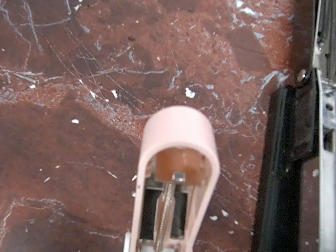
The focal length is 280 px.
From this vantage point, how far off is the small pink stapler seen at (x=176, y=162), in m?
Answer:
Close to 0.076 meters.
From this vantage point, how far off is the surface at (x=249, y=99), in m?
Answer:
Close to 0.165 meters.
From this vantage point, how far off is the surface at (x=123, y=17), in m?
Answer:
Close to 0.177 meters.
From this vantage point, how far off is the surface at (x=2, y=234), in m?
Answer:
Close to 0.120 meters.
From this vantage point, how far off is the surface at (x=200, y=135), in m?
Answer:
Close to 0.075 meters.
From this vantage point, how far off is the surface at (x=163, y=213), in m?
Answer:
Close to 0.094 meters.
